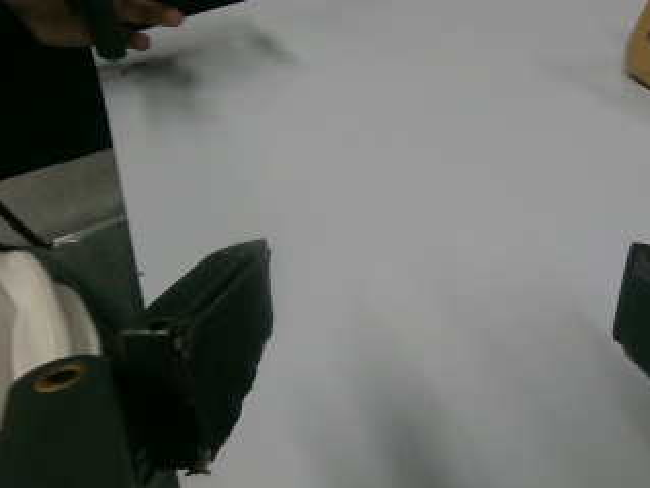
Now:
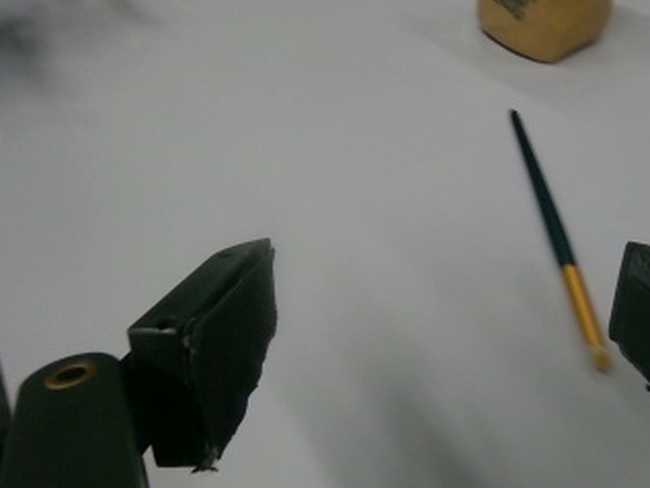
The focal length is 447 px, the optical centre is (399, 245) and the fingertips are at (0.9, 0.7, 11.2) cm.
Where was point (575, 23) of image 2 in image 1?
out of view
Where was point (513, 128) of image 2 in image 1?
out of view
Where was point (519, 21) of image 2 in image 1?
out of view
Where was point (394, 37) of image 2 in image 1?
[534, 80]
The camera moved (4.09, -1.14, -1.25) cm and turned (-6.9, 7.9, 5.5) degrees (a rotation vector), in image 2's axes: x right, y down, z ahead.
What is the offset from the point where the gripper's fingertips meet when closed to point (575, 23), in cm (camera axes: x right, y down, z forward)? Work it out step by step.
In image 1: out of view, so can't triangulate
Depth ≈ 26.1 cm
Right of the camera ≈ 10.4 cm
Down from the camera ≈ -13.1 cm
Offset = (right, down, depth) - fingertips = (10.4, -13.1, 26.1) - (0.9, 0.7, 11.2) = (9.5, -13.8, 14.9) cm
Is that point where the fingertips would close? no
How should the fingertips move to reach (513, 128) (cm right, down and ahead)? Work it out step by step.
In image 1: out of view, so can't triangulate
Depth ≈ 24.7 cm
Right of the camera = (x - centre x) · depth / focal length = (513 - 399) · 24.7 / 447 = 6.3 cm
Down from the camera = (y - centre y) · depth / focal length = (128 - 245) · 24.7 / 447 = -6.5 cm
Offset = (right, down, depth) - fingertips = (6.3, -6.5, 24.7) - (0.9, 0.7, 11.2) = (5.4, -7.2, 13.5) cm
Is that point where the fingertips would close? no
